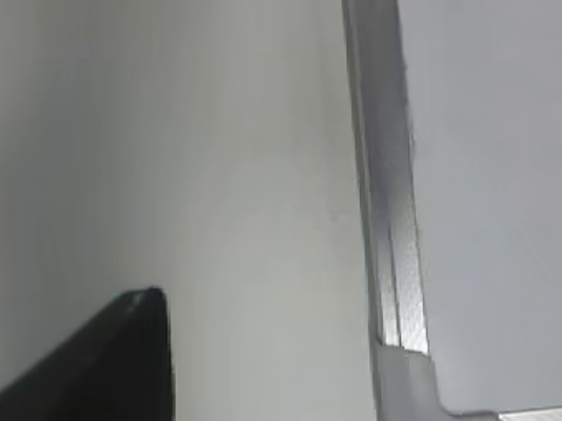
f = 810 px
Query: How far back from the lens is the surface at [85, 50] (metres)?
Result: About 0.296 metres
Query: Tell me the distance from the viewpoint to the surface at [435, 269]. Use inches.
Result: About 11.7 inches
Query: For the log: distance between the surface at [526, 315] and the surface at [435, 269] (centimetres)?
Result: About 3.7 centimetres
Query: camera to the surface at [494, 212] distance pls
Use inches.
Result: About 11.6 inches
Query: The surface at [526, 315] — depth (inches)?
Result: About 11.7 inches
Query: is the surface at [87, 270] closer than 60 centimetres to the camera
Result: Yep
